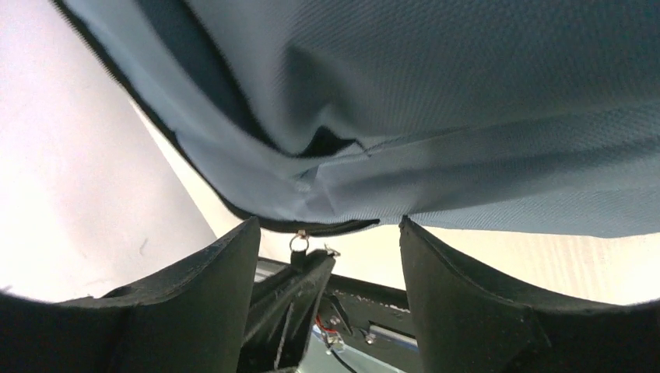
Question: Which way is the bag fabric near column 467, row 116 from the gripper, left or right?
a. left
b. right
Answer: b. right

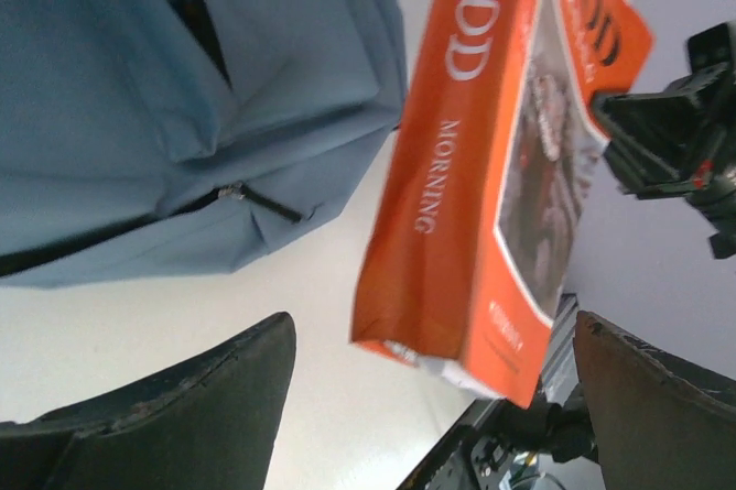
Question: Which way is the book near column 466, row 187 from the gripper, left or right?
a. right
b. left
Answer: a. right

